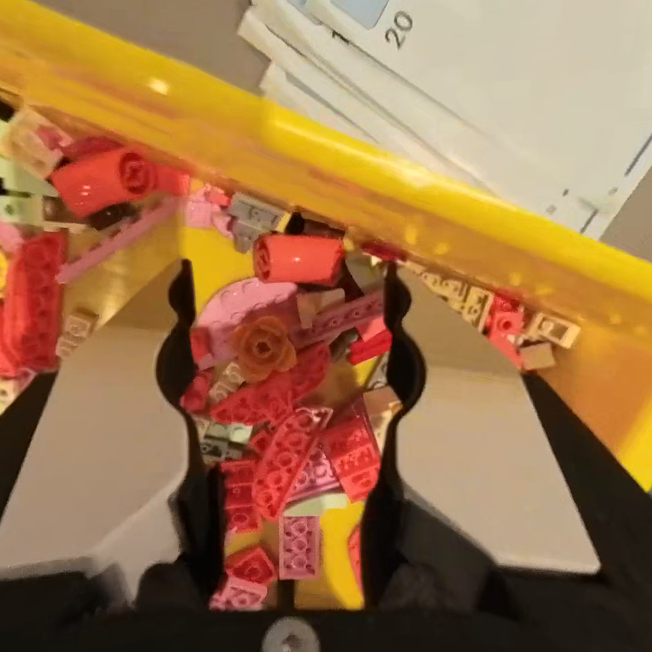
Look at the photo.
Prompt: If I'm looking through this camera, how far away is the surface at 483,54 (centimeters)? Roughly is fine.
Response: ~16 centimeters.

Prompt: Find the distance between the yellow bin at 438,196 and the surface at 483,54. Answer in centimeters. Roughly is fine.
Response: ~12 centimeters.

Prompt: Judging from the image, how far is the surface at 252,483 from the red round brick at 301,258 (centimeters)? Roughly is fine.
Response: ~9 centimeters.

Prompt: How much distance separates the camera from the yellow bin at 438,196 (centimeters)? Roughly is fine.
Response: ~7 centimeters.

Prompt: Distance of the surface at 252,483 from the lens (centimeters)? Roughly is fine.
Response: ~18 centimeters.

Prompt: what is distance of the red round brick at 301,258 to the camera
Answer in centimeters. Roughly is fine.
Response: ~15 centimeters.

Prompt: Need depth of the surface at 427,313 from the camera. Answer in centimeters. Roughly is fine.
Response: ~11 centimeters.

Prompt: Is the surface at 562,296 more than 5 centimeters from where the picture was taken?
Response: Yes.

